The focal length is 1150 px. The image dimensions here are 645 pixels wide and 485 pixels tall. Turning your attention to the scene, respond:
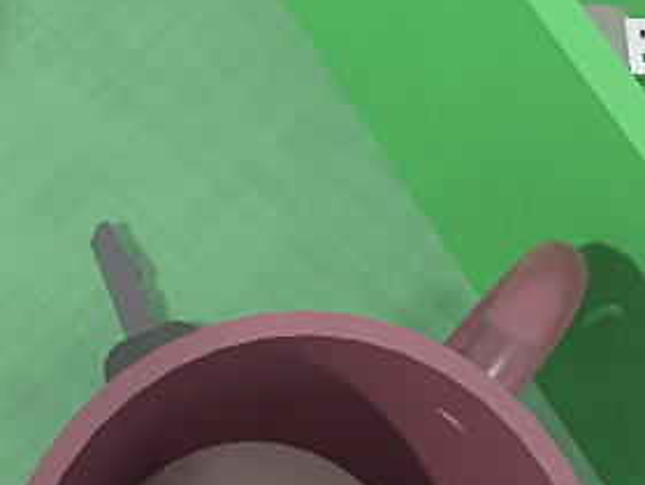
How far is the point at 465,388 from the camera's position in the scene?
13.9 centimetres

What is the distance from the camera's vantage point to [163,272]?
236 millimetres

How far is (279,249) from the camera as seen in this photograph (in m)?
0.240

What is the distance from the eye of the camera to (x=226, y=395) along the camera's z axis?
0.170 m

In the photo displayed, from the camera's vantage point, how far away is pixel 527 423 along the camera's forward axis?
0.454 feet

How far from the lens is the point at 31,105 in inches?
9.56

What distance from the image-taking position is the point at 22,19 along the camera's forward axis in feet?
0.815
